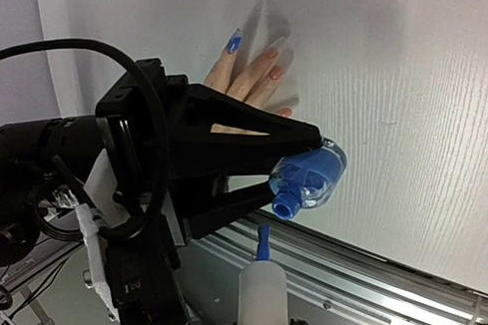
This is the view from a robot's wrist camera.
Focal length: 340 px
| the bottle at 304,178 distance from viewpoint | 16.0 cm. |
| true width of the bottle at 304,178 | 2.7 cm. |
